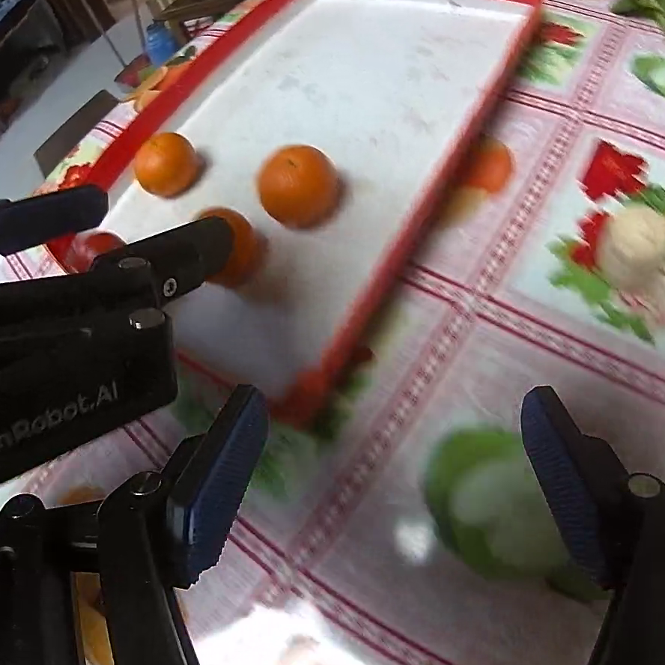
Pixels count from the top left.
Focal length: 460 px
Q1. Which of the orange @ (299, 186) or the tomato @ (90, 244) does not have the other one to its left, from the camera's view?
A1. The tomato

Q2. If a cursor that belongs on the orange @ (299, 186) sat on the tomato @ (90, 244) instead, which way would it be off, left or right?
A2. Left

